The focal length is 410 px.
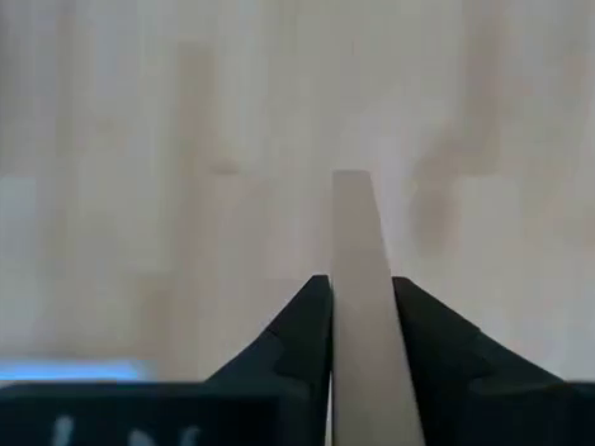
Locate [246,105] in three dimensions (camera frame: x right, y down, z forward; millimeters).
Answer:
(-49, -116, 405)

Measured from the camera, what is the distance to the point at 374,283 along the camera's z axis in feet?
0.30

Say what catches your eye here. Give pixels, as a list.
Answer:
- pale wood block (353, 223)

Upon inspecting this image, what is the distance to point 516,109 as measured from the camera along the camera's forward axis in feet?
1.30

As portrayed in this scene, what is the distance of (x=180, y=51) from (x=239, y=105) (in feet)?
0.26

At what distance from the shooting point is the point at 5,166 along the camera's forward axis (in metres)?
0.41

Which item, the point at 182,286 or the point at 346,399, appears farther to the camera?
the point at 182,286

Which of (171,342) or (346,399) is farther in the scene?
(171,342)

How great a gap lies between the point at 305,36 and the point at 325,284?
366 mm

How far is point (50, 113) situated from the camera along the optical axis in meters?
0.41

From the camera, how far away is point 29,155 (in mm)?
412

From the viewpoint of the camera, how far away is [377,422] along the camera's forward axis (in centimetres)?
6.6

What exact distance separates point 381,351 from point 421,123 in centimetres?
36.2

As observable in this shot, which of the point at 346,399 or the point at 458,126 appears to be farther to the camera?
the point at 458,126

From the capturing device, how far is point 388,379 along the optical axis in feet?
0.24

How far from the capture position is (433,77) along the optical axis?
39.9cm

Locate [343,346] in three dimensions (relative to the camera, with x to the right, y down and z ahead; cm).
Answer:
(0.9, 2.4, 7.8)
